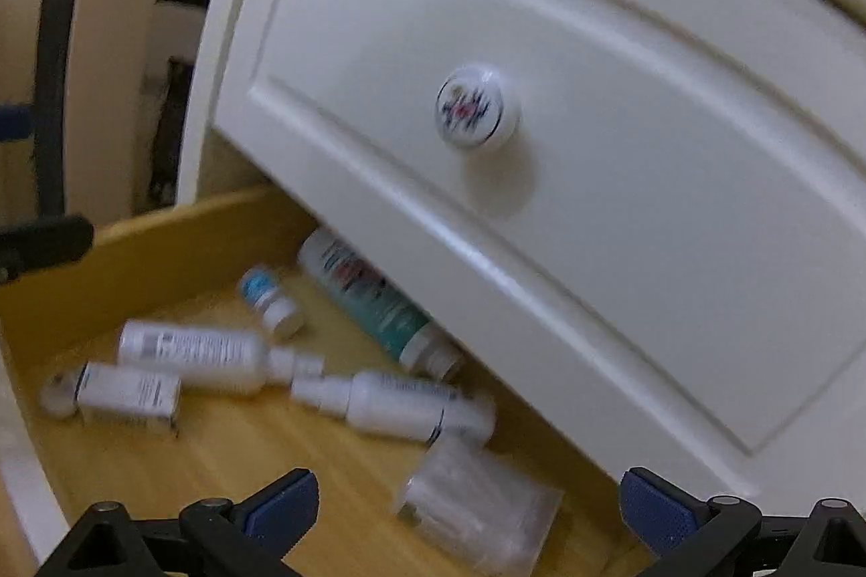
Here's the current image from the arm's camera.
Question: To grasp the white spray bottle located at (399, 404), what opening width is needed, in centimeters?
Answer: 3.7 centimeters

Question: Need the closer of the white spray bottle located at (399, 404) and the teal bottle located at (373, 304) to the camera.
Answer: The white spray bottle

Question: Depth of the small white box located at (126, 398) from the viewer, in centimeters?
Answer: 22.8 centimeters

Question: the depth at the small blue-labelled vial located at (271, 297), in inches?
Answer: 12.9 inches

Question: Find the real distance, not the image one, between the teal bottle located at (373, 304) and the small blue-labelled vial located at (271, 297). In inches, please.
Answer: 2.9 inches

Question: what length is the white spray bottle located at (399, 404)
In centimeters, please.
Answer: 13.2 centimeters

